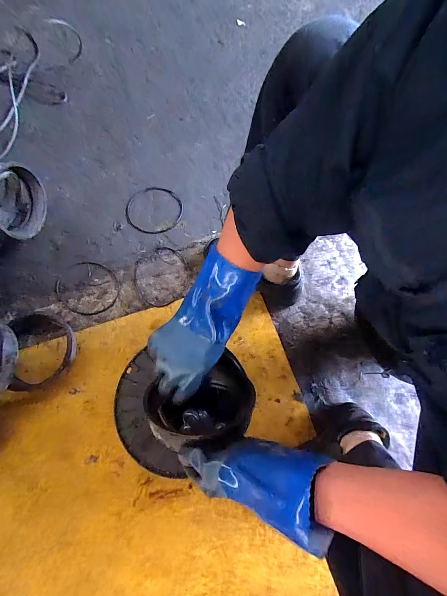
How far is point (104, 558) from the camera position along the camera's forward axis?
52.6cm

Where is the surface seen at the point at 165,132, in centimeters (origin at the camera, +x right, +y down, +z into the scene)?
(-18.2, -52.1, 87.8)

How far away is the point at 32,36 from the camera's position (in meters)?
0.983

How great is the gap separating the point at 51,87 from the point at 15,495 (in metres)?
1.129

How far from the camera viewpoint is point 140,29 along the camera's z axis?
1.023m

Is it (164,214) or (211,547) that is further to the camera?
(164,214)

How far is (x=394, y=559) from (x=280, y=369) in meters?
0.419

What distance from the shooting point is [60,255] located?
732mm

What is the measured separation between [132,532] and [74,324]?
0.450 metres

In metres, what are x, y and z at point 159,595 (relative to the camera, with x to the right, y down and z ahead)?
(-0.115, 0.537, 0.505)

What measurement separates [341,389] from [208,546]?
0.408 meters

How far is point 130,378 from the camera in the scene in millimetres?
543

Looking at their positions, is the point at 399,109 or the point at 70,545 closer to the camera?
the point at 399,109

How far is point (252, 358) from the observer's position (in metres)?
0.660

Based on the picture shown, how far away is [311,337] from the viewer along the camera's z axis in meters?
0.674

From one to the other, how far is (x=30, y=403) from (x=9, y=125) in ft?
2.634

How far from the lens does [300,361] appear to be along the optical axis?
2.157 feet

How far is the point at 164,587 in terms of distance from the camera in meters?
0.509

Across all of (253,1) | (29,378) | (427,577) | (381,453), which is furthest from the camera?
(253,1)

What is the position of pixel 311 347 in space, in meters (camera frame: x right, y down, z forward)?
(0.210, 0.119, 0.668)

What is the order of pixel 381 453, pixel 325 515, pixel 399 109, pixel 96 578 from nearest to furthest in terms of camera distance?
1. pixel 399 109
2. pixel 325 515
3. pixel 381 453
4. pixel 96 578

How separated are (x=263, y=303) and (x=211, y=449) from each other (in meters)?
0.394

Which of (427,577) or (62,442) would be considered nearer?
(427,577)
